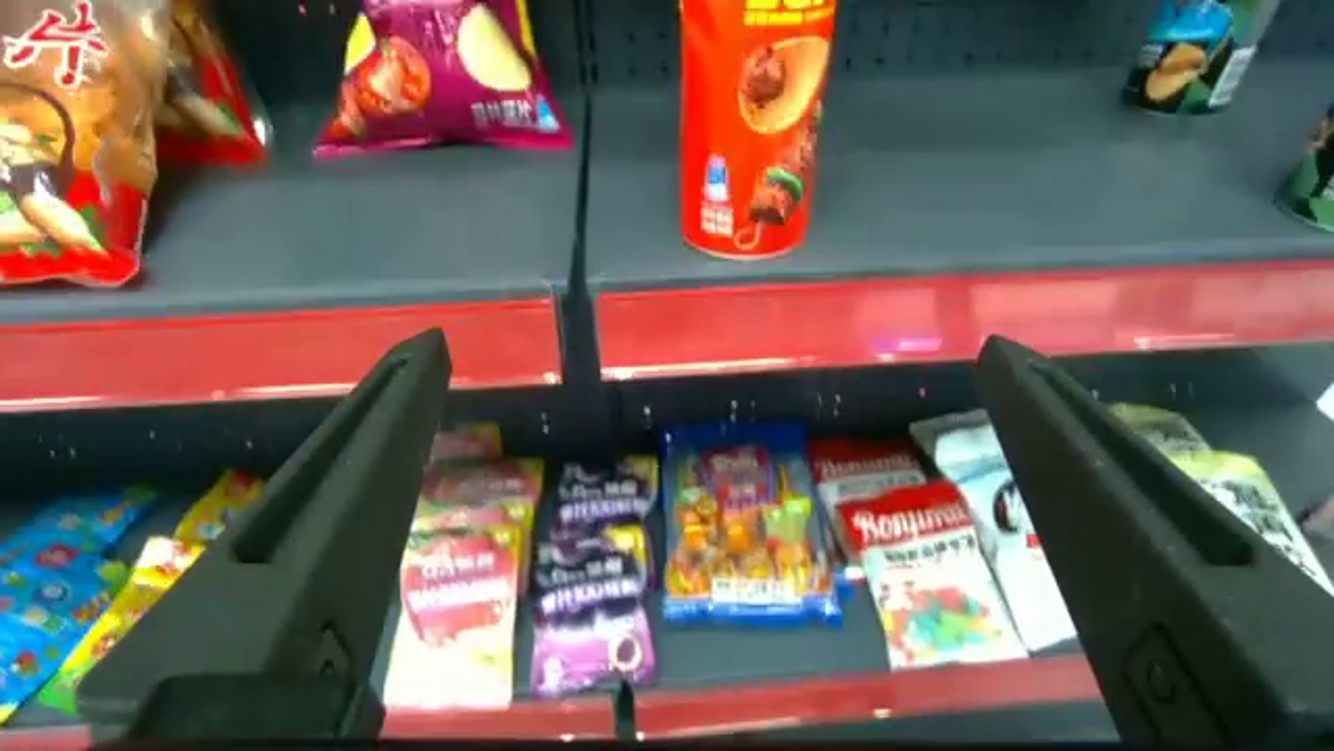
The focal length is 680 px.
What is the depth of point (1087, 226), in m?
0.337
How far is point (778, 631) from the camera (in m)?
0.618
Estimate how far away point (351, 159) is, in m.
0.447
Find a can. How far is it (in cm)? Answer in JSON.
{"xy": [757, 42], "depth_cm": 27.2}
